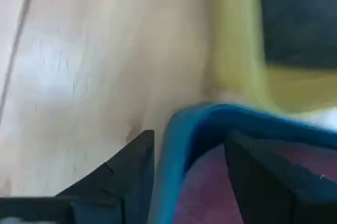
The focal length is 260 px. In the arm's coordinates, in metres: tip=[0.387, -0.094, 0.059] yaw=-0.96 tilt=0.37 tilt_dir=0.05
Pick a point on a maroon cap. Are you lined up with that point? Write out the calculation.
Maroon cap: pixel (204, 190)
Going straight down, the gripper lands at: (166, 124)
Gap right in the image ≈ 0.014 m
Gap up in the image ≈ -0.033 m
Image right, in the arm's axes = (cos(yaw), sin(yaw)) = (cos(-0.96), sin(-0.96)) = (0.574, -0.819)
Image up, in the arm's axes = (-sin(yaw), cos(yaw)) = (0.819, 0.574)
Move = gap right × image right + gap up × image up = 0.014 × (0.574, -0.819) + (-0.033) × (0.819, 0.574) = (-0.019, -0.030) m
New position = tip + move = (0.387, -0.094) + (-0.019, -0.030) = (0.368, -0.124) m
Length of the move = √((-0.019)² + (-0.030)²) = 0.036 m
Lined up (within 0.02 m)? 0.036 ≥ 0.02, so no
